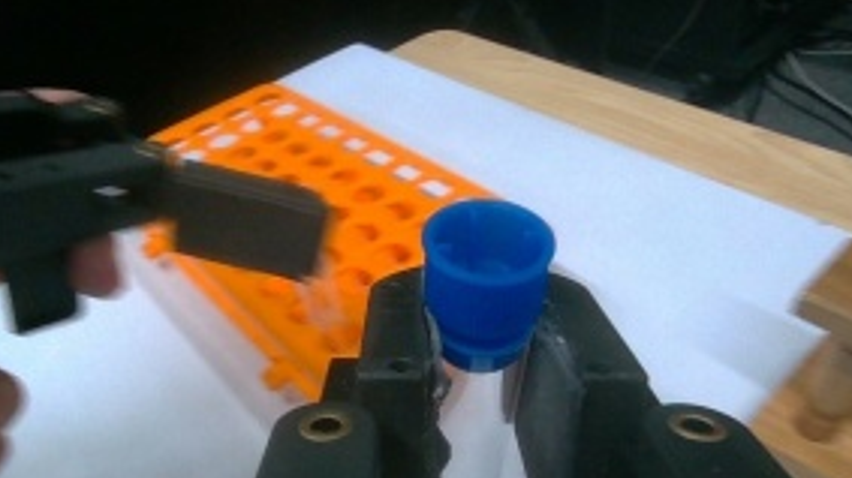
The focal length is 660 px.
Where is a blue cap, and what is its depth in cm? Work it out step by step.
Location: (486, 239)
Opposite edges: (487, 199), (487, 368)
Apparent size = 368 - 199 = 169 px
Real size ≈ 1.9 cm
Distance from the camera = focal length · real size / apparent size = 660 · 1.9 / 169 = 7.4 cm
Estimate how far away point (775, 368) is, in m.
0.273
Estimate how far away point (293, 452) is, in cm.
6.5
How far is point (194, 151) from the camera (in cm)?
38.1
